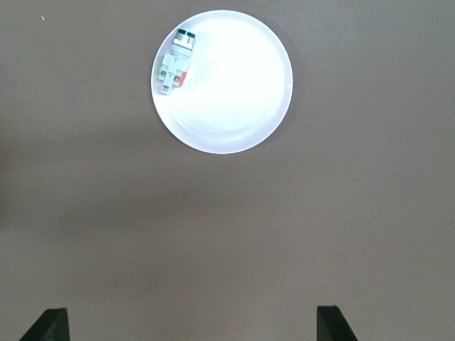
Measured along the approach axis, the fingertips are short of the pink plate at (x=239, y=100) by 41.4 cm.
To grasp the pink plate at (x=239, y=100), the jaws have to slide right.
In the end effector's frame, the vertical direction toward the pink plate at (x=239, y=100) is up.
